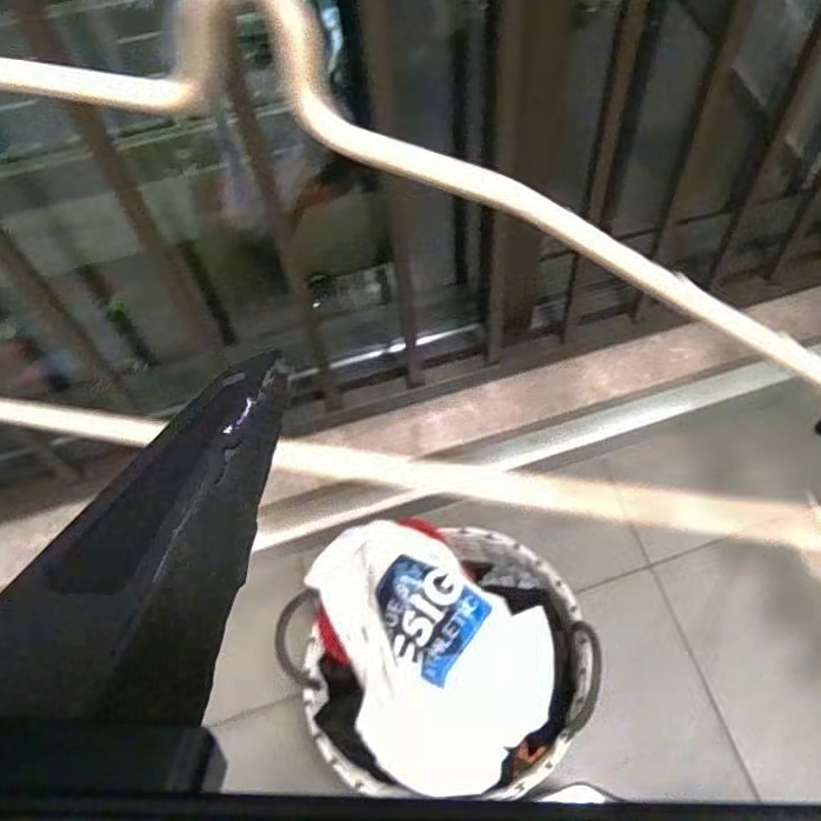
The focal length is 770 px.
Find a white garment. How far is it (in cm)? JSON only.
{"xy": [449, 658], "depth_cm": 96.0}
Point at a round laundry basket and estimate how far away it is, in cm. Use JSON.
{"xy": [481, 546], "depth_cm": 113.3}
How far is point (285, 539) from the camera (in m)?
1.366
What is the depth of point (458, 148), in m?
0.869
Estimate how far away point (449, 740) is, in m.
0.905
